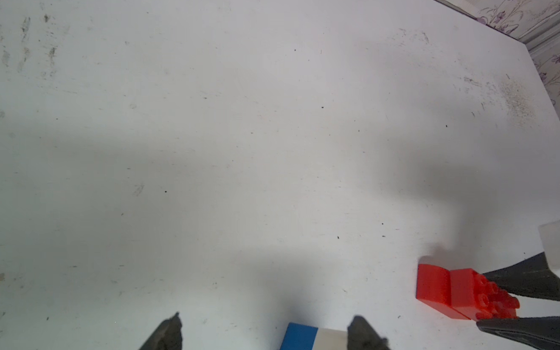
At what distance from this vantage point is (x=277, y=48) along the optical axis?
0.299m

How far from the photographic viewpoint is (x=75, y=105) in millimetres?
192

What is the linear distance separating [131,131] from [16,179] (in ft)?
0.234

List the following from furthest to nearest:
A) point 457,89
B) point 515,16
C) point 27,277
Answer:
point 515,16
point 457,89
point 27,277

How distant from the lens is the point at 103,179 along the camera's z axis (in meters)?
0.186

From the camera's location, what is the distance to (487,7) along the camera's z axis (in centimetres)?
61.9

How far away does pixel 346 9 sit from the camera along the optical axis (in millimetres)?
382

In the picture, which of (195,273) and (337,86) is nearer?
(195,273)

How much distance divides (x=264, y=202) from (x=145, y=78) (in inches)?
5.24

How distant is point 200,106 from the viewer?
0.236 meters

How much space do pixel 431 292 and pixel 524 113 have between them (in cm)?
43.8

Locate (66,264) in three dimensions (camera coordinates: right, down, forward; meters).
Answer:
(-0.126, 0.049, 0.163)

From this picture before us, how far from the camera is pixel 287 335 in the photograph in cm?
20.6

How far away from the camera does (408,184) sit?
1.056 ft

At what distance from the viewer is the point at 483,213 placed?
369 mm

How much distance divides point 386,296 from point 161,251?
19.6cm

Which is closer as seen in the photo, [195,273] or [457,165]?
[195,273]

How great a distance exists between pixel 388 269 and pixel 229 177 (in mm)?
168

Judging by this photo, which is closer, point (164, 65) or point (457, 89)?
point (164, 65)

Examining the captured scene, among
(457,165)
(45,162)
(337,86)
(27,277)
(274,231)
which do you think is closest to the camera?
(27,277)

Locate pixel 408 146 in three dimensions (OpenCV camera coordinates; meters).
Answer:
(0.150, -0.032, 0.345)

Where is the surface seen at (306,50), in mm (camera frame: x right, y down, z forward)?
(29, -131, 319)

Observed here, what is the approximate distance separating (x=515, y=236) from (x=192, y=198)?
0.411m
